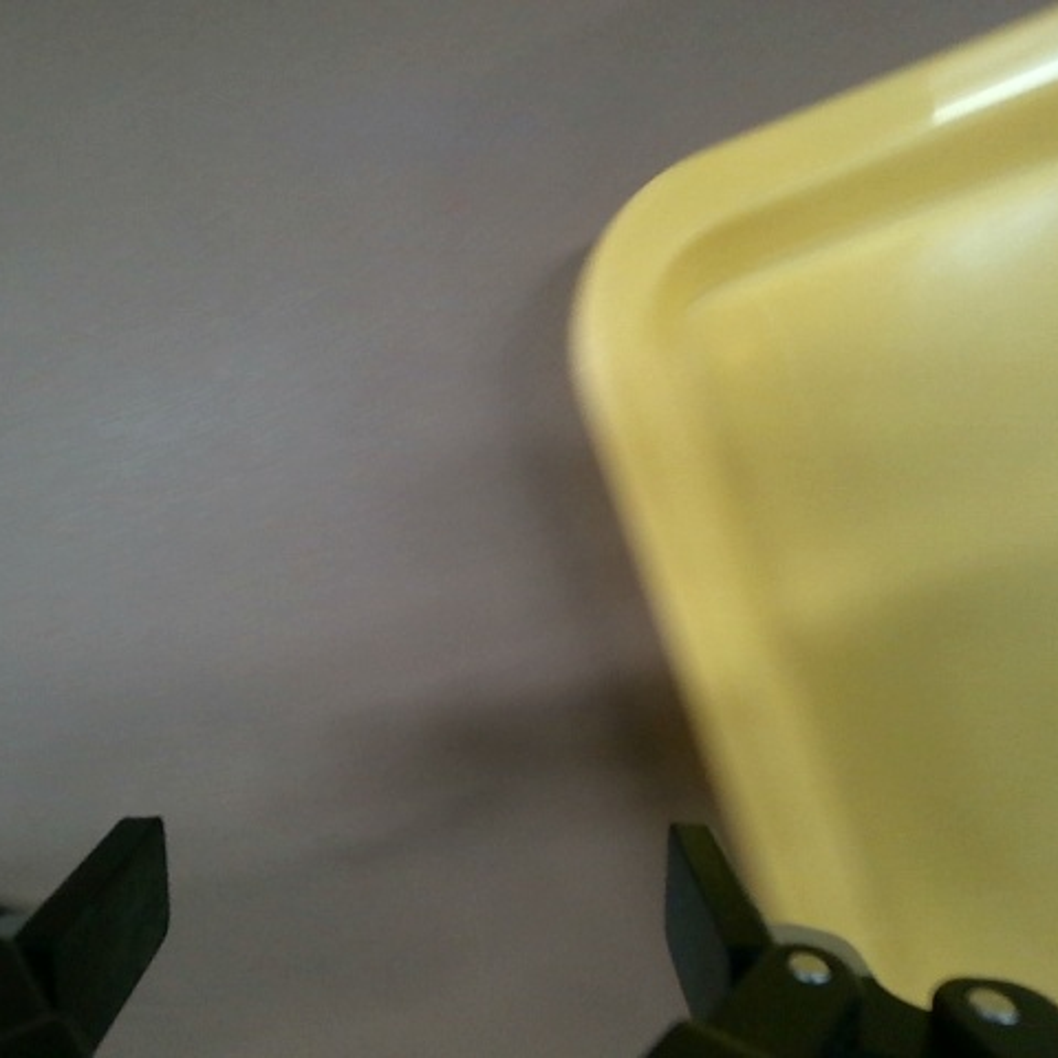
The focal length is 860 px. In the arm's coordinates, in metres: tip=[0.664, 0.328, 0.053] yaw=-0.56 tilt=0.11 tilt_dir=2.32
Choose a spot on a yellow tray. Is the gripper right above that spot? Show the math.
Yellow tray: at (880, 331)
Where the gripper would land: (461, 744)
Offset right in the picture ≈ 0.102 m
Offset up in the picture ≈ 0.101 m
Picture right, in the arm's axes = (cos(yaw), sin(yaw)) = (cos(-0.56), sin(-0.56)) = (0.847, -0.531)
Picture up, in the arm's axes = (-sin(yaw), cos(yaw)) = (0.531, 0.847)
Move = offset right · picture right + offset up · picture up = 0.102 · (0.847, -0.531) + 0.101 · (0.531, 0.847) = (0.140, 0.031) m
Goal = tip + move = (0.664, 0.328) + (0.140, 0.031) = (0.804, 0.359) m
Distance to move = √(0.140² + 0.031²) = 0.143 m
Lined up (within 0.02 m)? 0.143 ≥ 0.02, so no
